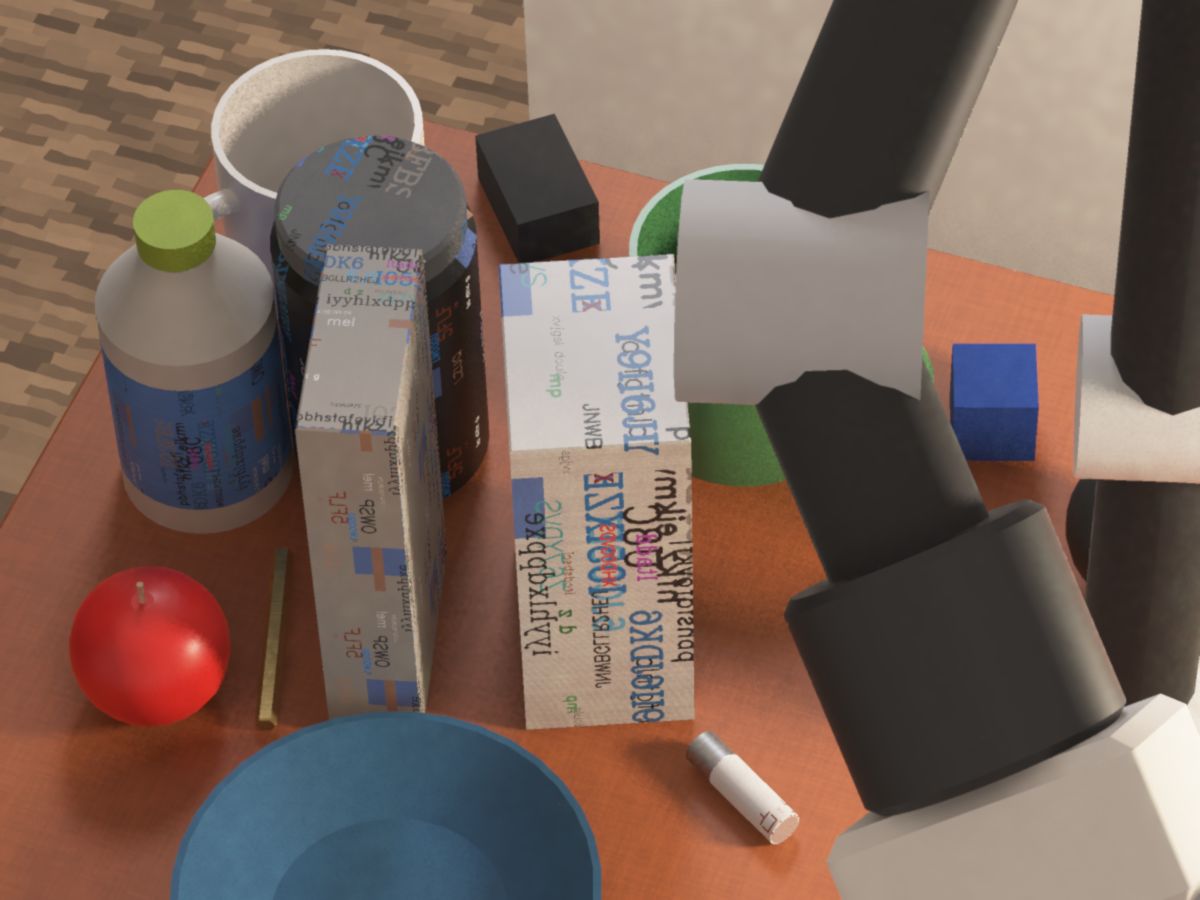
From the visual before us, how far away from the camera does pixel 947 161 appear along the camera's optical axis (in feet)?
3.779

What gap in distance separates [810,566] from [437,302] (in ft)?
0.617

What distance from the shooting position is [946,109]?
3.753ft

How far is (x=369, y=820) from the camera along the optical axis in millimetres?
1699

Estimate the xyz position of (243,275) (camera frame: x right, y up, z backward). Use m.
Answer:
(-0.135, 0.066, -1.725)

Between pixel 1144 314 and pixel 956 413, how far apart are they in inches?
10.99

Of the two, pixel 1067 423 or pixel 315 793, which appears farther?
pixel 1067 423

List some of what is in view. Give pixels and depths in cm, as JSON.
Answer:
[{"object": "battery", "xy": [742, 787], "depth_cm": 169.3}, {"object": "box", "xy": [372, 480], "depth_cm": 161.0}]

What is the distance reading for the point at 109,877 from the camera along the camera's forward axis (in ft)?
5.547

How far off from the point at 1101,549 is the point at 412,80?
1.430 meters

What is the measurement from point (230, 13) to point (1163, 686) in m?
1.490

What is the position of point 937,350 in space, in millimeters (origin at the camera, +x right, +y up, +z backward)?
(137, 40, -1845)

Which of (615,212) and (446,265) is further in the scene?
(615,212)

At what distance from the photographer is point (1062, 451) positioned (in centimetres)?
181.0

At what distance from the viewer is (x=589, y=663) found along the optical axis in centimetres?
169.8

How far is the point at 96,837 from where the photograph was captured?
170.2 centimetres

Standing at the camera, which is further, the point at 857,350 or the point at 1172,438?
the point at 1172,438

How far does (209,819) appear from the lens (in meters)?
1.678
